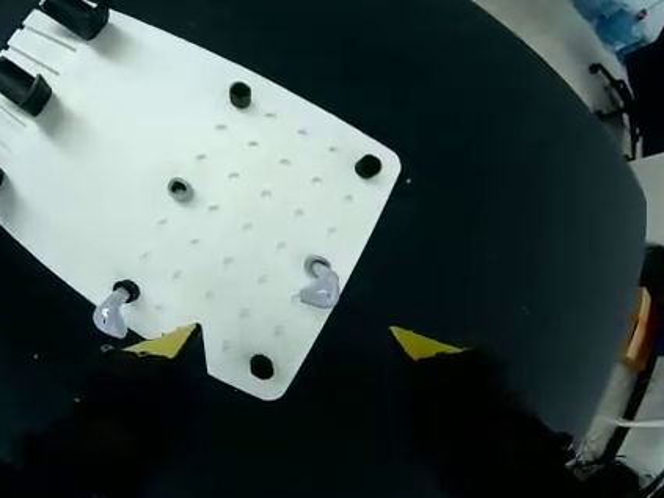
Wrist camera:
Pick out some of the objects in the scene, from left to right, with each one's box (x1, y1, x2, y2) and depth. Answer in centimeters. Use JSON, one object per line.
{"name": "small black knob", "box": [229, 82, 251, 108], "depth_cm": 17.1}
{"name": "small black knob", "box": [250, 355, 275, 380], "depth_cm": 15.3}
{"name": "small black knob", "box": [355, 154, 381, 179], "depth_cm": 17.4}

